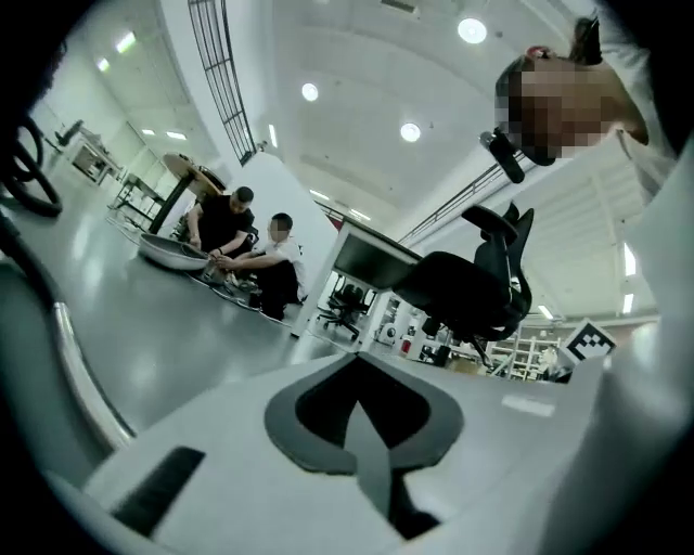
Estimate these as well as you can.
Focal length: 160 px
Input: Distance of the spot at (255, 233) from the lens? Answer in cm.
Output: 340
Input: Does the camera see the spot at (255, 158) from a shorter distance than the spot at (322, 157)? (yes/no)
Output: Yes
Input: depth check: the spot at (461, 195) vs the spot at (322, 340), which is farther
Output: spot at (461, 195)
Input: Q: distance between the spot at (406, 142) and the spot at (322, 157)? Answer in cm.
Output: 359
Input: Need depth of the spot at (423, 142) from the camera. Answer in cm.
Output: 401
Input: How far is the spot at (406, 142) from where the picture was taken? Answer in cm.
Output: 427
